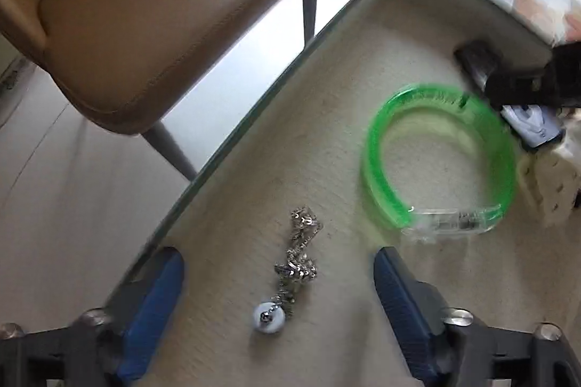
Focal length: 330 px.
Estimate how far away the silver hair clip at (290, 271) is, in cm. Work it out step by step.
Actual size ≈ 1.6 cm
Edges: (274, 265), (311, 279)
Size in the image = √((311 − 274)² + (279 − 265)²) = 40 px
Depth = focal length × actual size / size in the image = 330 × 1.6 / 40 = 13.2 cm
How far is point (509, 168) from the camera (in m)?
0.132
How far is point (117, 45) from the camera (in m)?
0.339
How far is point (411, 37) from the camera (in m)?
0.175
